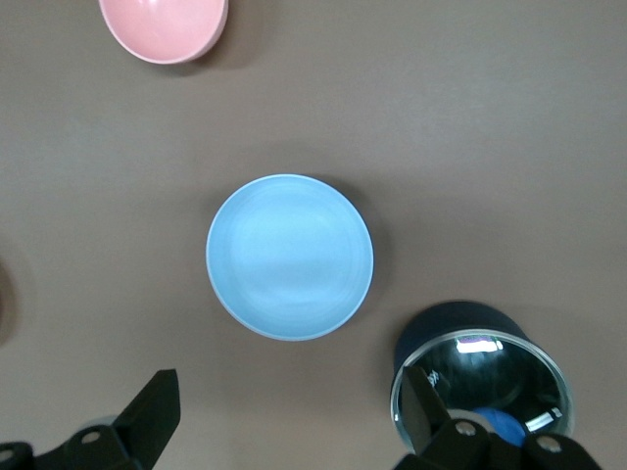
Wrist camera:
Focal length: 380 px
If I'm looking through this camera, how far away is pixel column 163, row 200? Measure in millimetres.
487 millimetres

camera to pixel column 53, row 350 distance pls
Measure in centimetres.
56.9 centimetres

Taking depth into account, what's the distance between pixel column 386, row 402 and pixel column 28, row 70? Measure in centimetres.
62.9 centimetres

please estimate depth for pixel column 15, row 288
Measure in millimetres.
557 millimetres

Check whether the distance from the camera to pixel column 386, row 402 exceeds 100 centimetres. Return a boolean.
false

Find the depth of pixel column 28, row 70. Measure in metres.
0.482 metres

